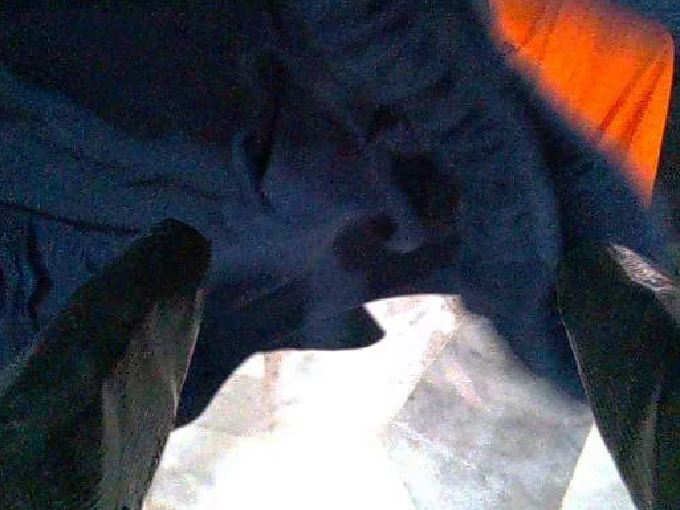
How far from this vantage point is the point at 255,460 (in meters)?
0.852

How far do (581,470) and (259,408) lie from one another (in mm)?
526

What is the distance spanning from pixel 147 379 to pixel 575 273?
0.069 m

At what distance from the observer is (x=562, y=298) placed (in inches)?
3.74

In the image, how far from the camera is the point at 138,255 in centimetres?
8.3

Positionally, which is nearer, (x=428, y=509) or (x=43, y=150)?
(x=43, y=150)

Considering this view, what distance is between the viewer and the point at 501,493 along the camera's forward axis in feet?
2.676

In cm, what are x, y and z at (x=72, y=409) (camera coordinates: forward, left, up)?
(5.7, 2.8, -1.6)

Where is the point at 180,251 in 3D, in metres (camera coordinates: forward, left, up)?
(0.089, 0.026, 0.001)

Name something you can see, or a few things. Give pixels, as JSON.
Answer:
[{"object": "dark fabric", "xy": [358, 194]}]

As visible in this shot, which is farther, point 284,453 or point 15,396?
point 284,453

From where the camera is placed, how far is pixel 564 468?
0.844 meters

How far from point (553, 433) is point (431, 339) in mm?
262

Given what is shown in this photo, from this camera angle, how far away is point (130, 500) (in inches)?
2.71

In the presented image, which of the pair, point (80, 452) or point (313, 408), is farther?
point (313, 408)

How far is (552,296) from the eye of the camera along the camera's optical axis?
0.333ft

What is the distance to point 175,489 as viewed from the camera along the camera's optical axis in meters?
0.823

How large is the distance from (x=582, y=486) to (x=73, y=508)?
3.030 ft
